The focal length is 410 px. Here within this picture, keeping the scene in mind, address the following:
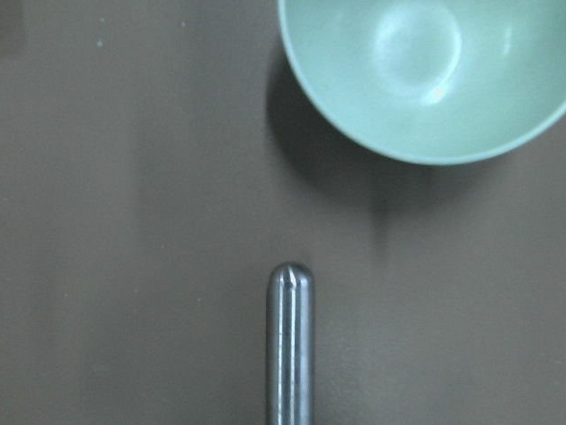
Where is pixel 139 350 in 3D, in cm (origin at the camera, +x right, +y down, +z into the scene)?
(-8.0, 7.7, 23.1)

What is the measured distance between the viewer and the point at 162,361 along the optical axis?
0.231 metres

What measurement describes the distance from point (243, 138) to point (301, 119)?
1.30 inches

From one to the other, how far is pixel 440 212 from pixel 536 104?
0.232 ft

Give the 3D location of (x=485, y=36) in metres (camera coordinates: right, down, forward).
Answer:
(0.102, -0.089, 0.207)

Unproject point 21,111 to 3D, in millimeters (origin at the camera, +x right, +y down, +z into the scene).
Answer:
(-143, -55, 225)

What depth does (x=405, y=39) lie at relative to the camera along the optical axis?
0.213 meters

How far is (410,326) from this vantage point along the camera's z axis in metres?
0.227

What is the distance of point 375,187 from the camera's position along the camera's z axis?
0.224m

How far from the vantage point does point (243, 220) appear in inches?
8.89

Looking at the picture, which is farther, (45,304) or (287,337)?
(45,304)

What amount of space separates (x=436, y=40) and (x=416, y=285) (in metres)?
0.129

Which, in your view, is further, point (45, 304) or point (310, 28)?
point (45, 304)

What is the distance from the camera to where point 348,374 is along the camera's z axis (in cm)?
22.9

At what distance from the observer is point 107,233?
22.8cm

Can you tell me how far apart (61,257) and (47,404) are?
85 mm

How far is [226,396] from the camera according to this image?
0.231 metres

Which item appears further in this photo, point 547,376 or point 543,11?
point 547,376

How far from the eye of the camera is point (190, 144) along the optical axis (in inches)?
8.82

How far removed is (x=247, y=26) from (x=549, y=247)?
0.202 m

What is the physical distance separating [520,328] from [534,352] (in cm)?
1.6
